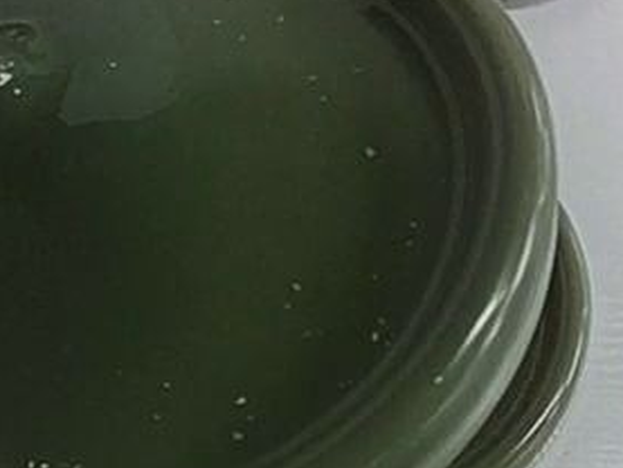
Q1. What's the depth to the spot at pixel column 405, row 309?
A1. 11.0 cm

Q2. Looking at this photo, is the spot at pixel column 396, row 293 or the spot at pixel column 585, row 16 farther from where the picture was taken?
A2. the spot at pixel column 585, row 16

Q3. distance camera the spot at pixel column 500, row 106
A3. 12.0 cm

